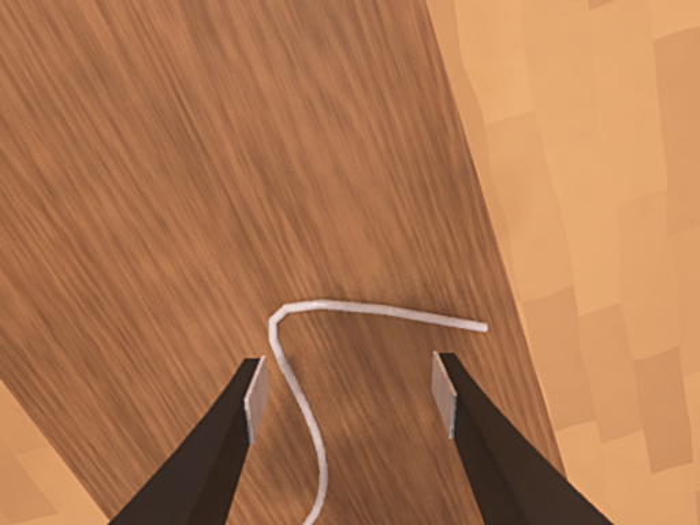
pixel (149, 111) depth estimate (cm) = 14.2
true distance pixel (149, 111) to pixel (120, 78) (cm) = 1.4
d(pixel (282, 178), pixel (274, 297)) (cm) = 5.2
